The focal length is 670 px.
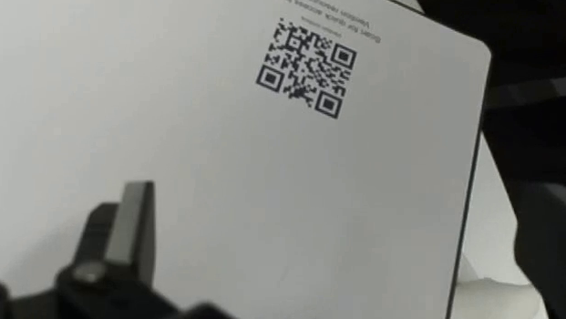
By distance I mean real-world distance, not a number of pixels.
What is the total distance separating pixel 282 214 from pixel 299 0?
0.094 m

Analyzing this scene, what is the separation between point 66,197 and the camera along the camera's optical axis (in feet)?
0.732

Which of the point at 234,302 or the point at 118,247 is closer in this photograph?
the point at 118,247

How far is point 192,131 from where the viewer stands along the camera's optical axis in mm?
254

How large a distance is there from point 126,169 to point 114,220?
0.333 feet

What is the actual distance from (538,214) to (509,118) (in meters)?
1.422

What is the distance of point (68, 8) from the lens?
0.238 m

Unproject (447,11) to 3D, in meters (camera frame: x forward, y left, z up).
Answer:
(1.455, -0.344, 0.316)

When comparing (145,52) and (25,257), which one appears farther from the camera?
(145,52)

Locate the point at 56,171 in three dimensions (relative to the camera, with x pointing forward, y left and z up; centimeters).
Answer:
(22.2, 7.7, -0.4)

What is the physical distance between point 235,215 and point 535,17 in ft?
3.931

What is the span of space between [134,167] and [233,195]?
4.0 centimetres

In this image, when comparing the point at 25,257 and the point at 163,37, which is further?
the point at 163,37

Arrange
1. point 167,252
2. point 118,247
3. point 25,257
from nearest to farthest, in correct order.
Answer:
point 118,247 → point 25,257 → point 167,252

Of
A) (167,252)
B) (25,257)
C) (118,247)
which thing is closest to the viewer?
(118,247)

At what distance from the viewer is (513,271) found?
0.384 m

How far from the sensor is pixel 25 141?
0.218 metres

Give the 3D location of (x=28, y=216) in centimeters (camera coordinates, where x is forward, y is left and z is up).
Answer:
(21.4, 8.4, -1.9)

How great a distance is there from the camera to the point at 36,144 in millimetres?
220

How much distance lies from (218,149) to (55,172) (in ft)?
0.209

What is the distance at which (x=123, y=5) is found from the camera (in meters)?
0.252

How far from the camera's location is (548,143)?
4.722 feet

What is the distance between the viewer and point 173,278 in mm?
235
